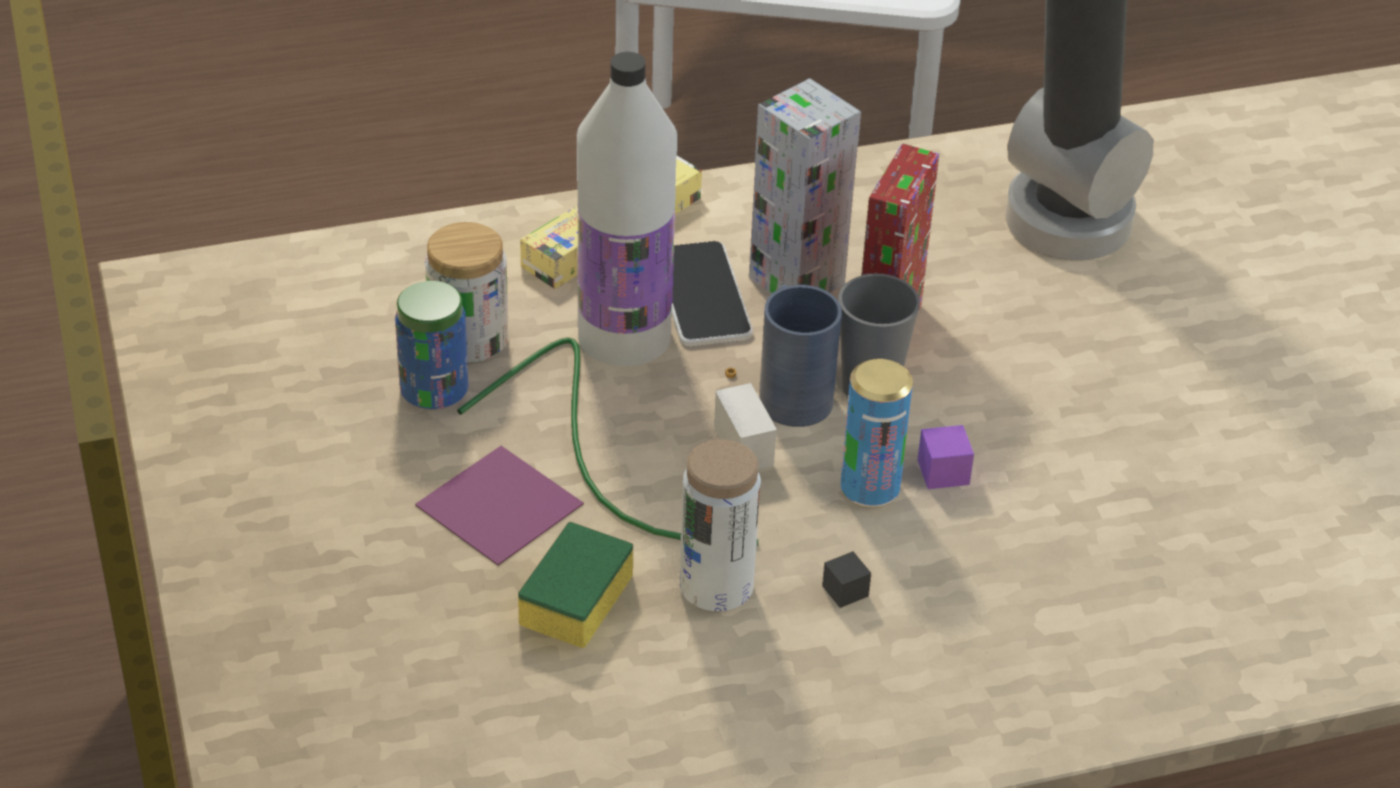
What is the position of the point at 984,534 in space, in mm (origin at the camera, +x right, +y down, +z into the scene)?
(247, 122, 2149)

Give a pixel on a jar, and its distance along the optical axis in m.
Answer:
[719,525], 1.996 m

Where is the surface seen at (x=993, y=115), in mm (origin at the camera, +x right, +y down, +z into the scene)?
(433, -411, 3644)

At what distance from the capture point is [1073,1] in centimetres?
223.3

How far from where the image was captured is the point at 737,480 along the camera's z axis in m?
1.98

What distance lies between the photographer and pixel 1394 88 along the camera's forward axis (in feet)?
8.75

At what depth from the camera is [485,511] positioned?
84.55 inches

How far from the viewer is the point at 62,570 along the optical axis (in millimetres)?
2911

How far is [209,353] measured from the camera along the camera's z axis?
7.519 feet

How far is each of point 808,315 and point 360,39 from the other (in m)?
1.69

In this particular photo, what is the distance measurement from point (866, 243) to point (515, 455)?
0.37 metres

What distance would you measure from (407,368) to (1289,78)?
1.97 m

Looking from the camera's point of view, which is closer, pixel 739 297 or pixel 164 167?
pixel 739 297

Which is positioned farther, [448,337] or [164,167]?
[164,167]

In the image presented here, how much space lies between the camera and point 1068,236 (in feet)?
7.90

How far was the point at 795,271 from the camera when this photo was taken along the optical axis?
2331 millimetres

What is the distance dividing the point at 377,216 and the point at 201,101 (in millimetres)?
383
